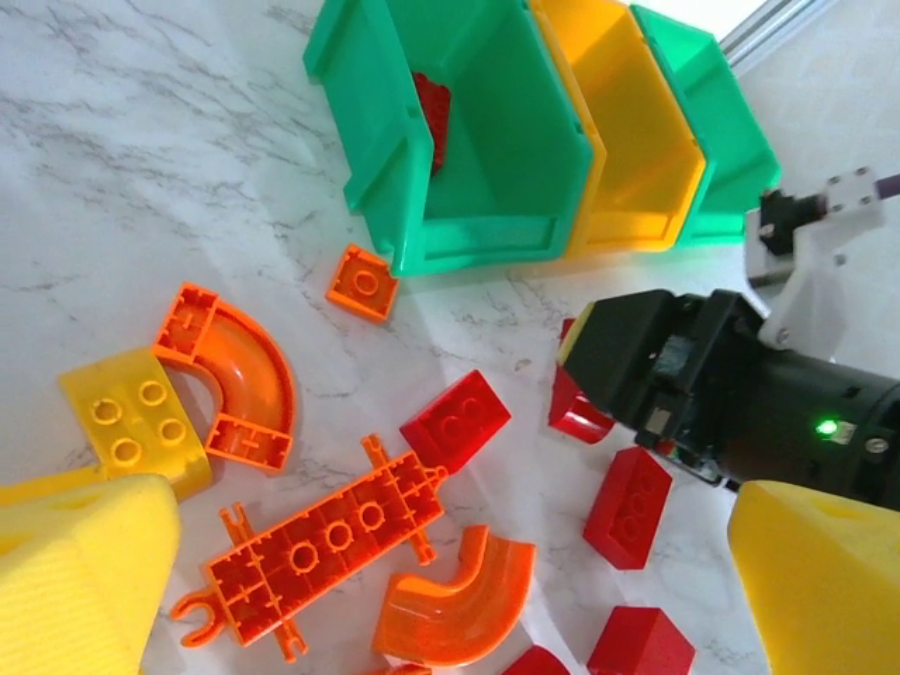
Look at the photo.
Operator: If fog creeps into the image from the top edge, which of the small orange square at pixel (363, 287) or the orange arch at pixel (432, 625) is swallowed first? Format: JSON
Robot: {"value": "the small orange square"}
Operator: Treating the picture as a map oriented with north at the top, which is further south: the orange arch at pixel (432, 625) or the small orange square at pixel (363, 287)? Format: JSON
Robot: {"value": "the orange arch"}
